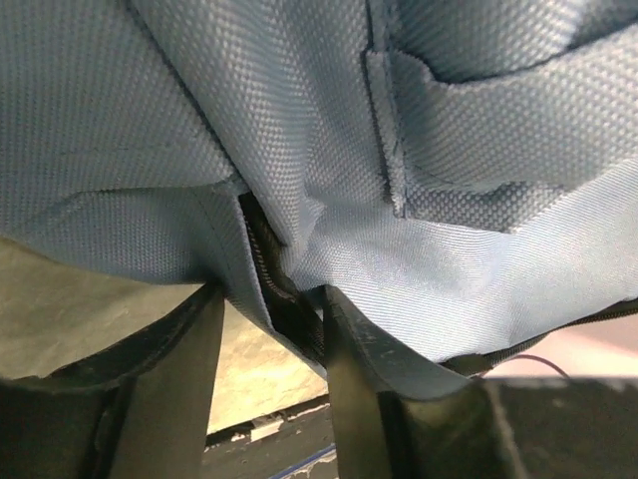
distance from camera to point x=166, y=44 (inches) = 2.7
estimated depth of point x=361, y=100 (inches) = 3.6
real distance point x=155, y=20 to point x=432, y=355 (inches) = 6.7
